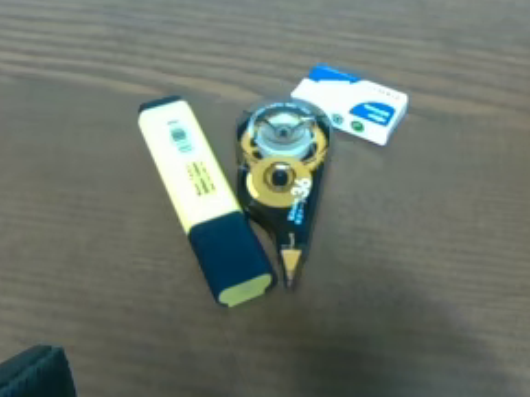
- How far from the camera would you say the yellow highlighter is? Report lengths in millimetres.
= 233
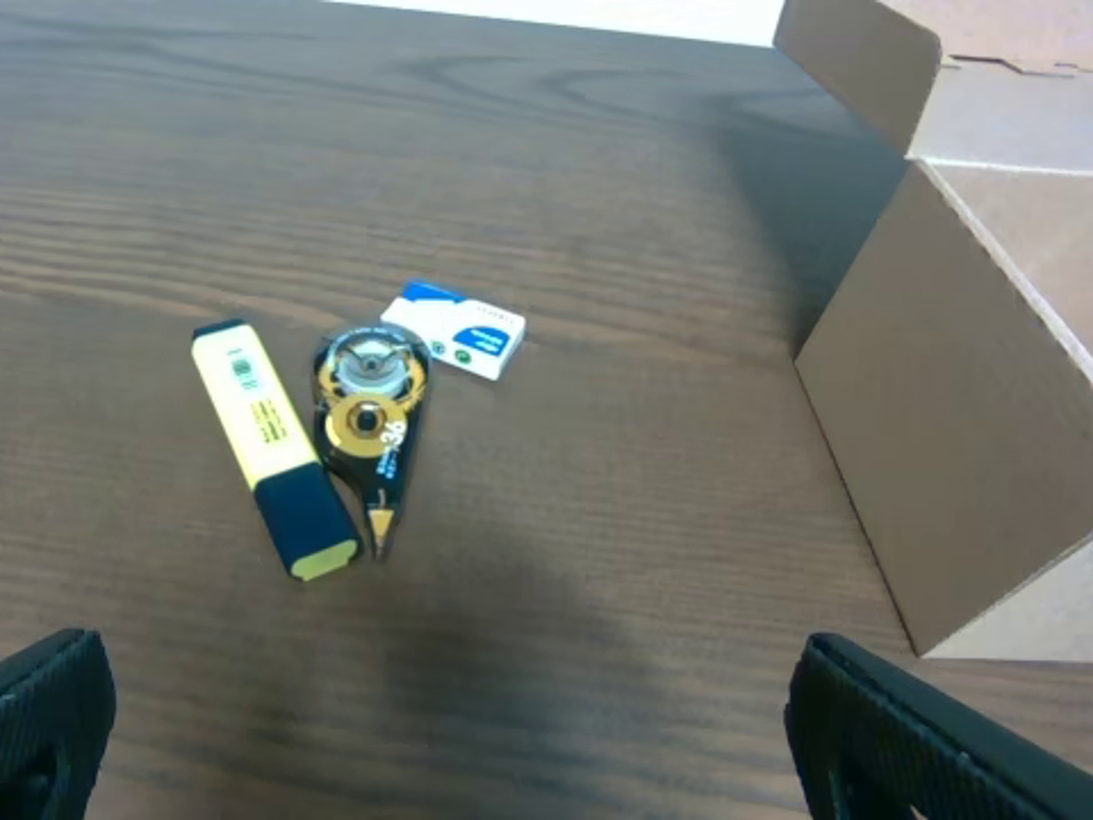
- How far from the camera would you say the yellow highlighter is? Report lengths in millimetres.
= 236
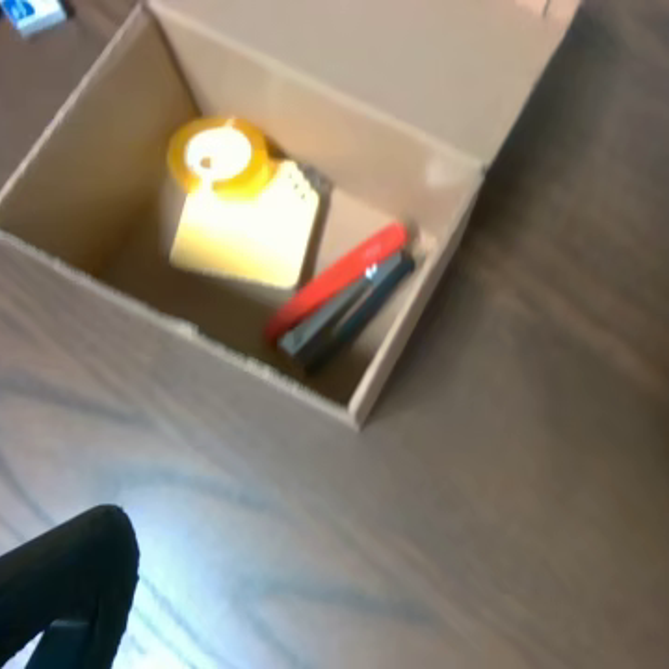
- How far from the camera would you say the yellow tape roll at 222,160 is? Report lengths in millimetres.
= 358
